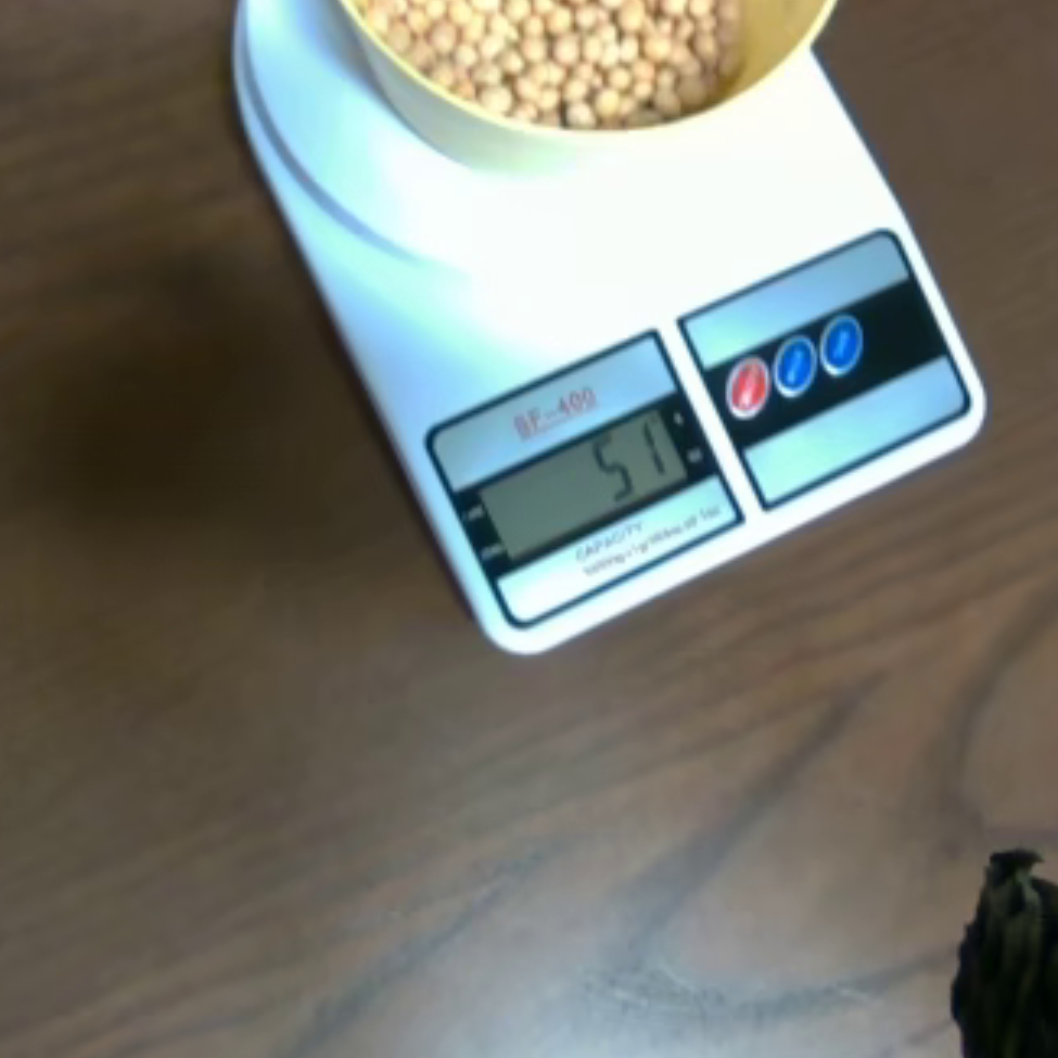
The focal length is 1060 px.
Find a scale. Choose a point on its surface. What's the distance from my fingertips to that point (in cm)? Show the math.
Where the fingertips would meet: pixel (471, 935), depth ~ 9.5 cm
Scale: pixel (655, 346), depth ~ 27.4 cm
Forward = object depth - fingertip depth = 27.4 - 9.5 = 17.9 cm
Right of the fingertips ~ 4.6 cm
Down from the fingertips ~ -8.9 cm
Straight-line distance = sqrt(forward**2 + right**2 + down**2) = sqrt(17.9**2 + 4.6**2 + (-8.9)**2) = 20.5 cm
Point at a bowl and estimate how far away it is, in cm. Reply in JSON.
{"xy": [542, 148], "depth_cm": 22.8}
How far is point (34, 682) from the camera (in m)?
0.27
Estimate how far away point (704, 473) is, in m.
0.27
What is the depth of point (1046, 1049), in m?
0.09
